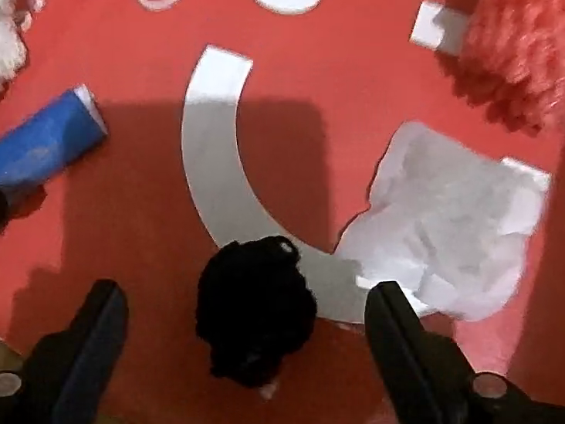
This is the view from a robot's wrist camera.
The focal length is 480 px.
Planning a pinch grasp: is the black pompom narrower than the 16 mm finger gap? Return a boolean.
false
what's the real distance the black pompom at 253,301 to the red fuzzy toy at 532,53
(in millimetres)
around 111 mm
